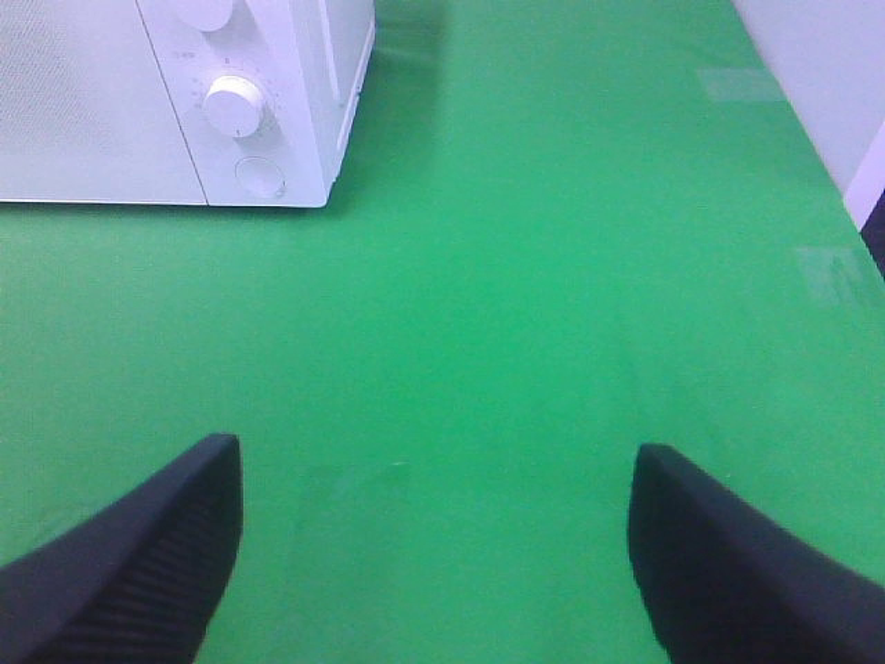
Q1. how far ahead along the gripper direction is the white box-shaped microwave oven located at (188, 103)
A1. 37.5 cm.

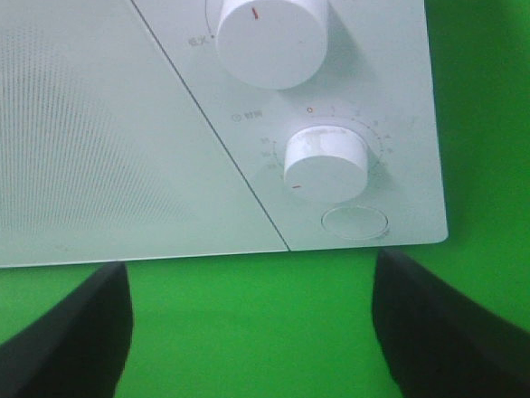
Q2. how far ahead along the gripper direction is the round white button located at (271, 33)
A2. 4.7 cm.

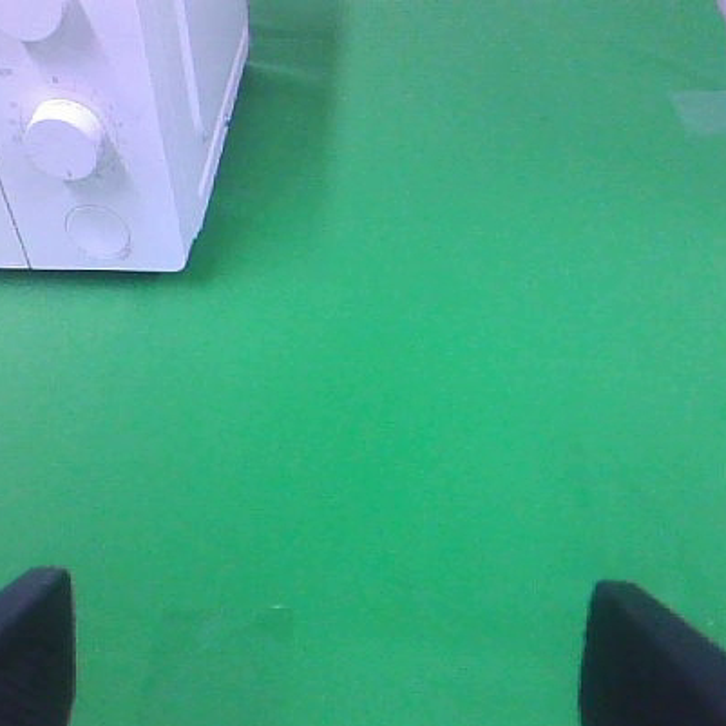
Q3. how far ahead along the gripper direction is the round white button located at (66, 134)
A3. 35.7 cm.

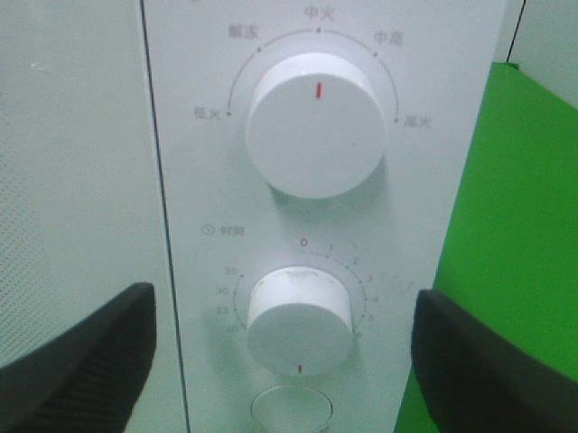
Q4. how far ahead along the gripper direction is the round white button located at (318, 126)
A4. 1.1 cm.

